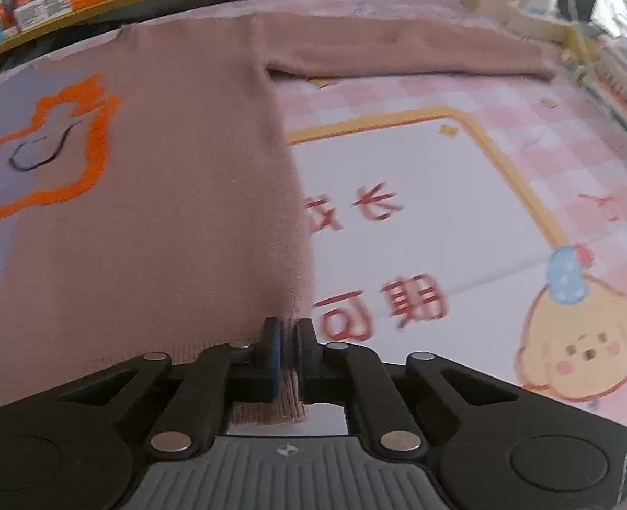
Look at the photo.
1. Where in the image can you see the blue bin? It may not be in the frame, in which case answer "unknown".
unknown
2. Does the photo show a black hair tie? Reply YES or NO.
NO
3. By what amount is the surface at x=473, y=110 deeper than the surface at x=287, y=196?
6.1 cm
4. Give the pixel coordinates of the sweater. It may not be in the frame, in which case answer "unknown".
x=151, y=211
